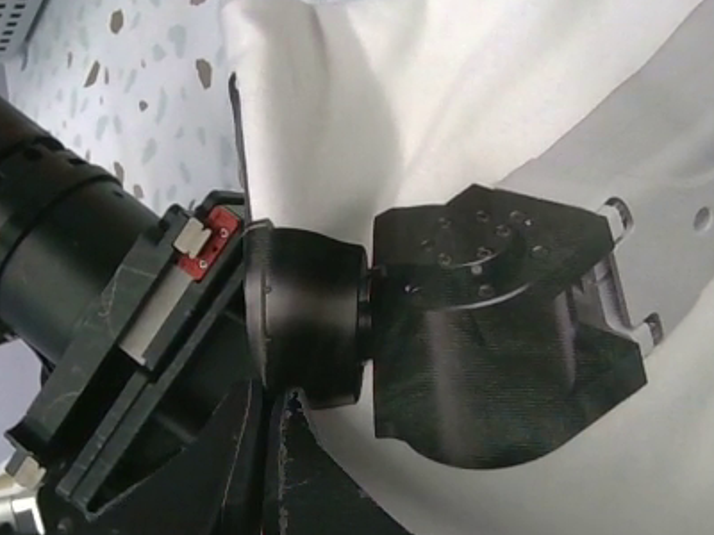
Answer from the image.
Question: how far apart the surface at (343, 439) and the surface at (20, 72)
Tell me briefly.
Answer: roughly 0.516 m

Question: depth from camera for the surface at (622, 421)
Answer in a sentence.
Answer: The surface at (622, 421) sits about 0.150 m away.

Question: From the camera's point of view, is the surface at (679, 177) or the surface at (238, 209) farther away? Answer in a sentence.
Answer: It's the surface at (238, 209).

Question: I'd like the distance from the camera to the surface at (343, 439). Tell me briefly.
Answer: Depth: 0.157 m.

